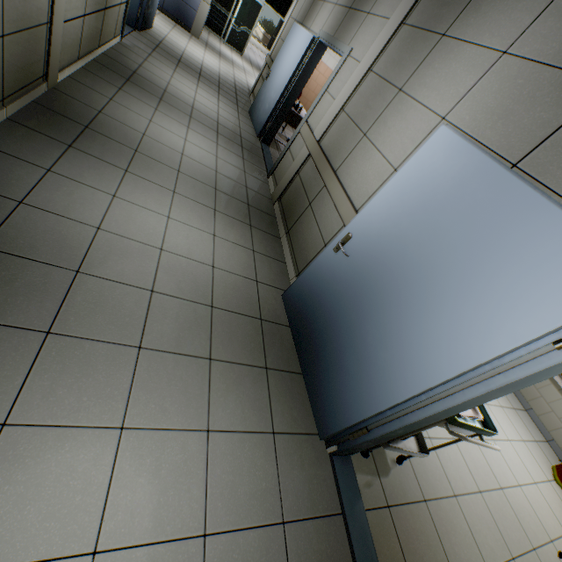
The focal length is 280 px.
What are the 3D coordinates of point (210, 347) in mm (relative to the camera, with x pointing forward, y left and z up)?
(2193, 552, -517)

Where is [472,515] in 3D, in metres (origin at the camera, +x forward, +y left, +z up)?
(2.66, -1.81, -2.21)

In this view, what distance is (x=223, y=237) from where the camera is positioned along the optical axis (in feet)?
10.5

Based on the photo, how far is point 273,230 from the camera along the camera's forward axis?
3980mm

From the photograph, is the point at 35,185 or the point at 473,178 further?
the point at 35,185

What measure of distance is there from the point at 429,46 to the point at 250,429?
3.65 meters

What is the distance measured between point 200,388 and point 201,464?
1.49 ft

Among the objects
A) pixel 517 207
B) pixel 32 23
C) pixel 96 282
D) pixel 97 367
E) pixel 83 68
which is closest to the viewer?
pixel 517 207

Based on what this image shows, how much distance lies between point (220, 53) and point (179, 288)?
11534 millimetres

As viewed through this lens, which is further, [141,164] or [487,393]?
[141,164]

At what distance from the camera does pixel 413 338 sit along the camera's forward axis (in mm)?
1768

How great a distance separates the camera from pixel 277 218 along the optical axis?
4.23 metres

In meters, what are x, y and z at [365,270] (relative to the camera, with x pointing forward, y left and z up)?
(2.20, -0.66, 0.08)

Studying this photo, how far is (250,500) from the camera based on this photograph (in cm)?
168

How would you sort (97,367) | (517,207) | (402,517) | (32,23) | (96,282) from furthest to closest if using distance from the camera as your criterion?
(32,23)
(402,517)
(96,282)
(97,367)
(517,207)

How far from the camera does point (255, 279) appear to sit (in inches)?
120

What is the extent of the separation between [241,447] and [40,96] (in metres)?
3.95

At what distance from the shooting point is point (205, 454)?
1.71 meters

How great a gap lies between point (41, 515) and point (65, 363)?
69 centimetres

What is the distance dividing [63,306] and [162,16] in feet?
36.2

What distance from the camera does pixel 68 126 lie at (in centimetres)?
290

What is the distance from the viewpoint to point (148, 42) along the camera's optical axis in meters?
6.20

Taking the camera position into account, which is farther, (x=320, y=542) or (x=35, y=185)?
(x=35, y=185)
